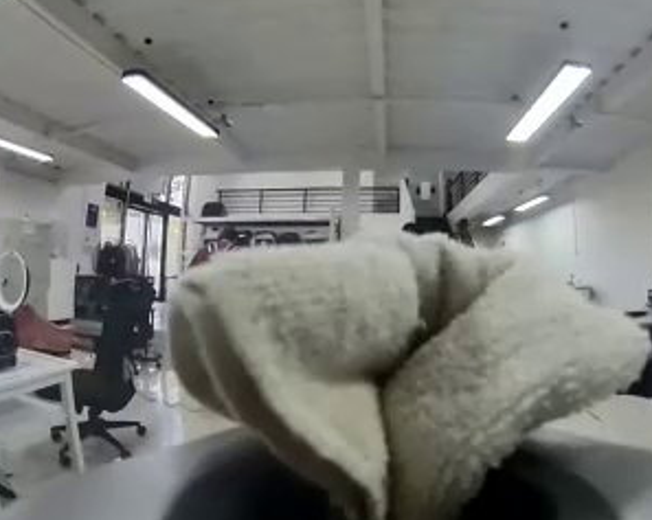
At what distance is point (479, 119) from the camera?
314.3 centimetres

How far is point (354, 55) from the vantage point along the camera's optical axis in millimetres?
2311

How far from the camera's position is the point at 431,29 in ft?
6.249

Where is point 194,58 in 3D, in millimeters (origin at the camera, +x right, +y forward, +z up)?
(-1100, 2364, 1606)

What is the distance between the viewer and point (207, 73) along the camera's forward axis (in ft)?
8.529

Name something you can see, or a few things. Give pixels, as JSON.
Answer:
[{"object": "cream terry cloth", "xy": [398, 349]}]

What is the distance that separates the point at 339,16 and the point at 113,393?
2825mm

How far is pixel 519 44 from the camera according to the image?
6.182 ft

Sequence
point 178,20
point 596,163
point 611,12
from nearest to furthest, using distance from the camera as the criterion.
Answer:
point 611,12 < point 178,20 < point 596,163

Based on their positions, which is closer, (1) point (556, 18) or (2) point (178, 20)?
(1) point (556, 18)

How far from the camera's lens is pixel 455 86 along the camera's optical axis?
2.589 meters

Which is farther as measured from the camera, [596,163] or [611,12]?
[596,163]

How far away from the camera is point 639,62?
1571 millimetres

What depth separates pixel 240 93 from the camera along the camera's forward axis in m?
2.948

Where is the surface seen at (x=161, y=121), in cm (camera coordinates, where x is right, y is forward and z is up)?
(-195.6, 356.2, 158.8)

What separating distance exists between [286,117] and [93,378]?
298.3cm

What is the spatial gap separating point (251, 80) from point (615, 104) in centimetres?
321.3

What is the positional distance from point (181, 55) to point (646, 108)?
431.3 centimetres
